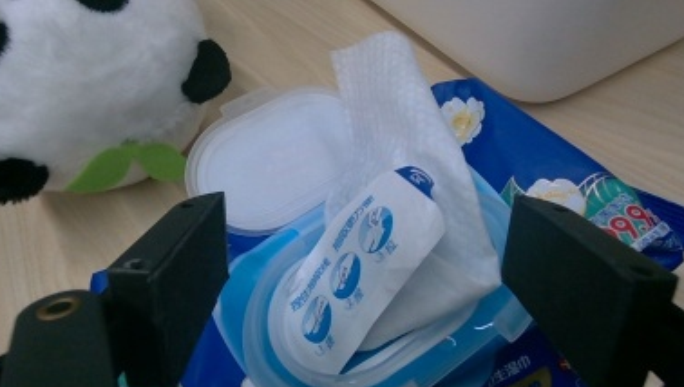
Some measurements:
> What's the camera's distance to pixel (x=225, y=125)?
7.2 inches.
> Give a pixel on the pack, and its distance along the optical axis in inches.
(x=567, y=194), 5.4 inches
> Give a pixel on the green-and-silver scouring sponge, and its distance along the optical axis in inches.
The camera can't see the green-and-silver scouring sponge from here.
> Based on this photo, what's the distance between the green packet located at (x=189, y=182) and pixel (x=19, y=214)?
I can't answer that: there isn't a green packet in the photo.
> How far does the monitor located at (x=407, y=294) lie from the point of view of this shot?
I'd need a view that shows the monitor, and this one doesn't.
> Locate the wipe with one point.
(x=397, y=151)
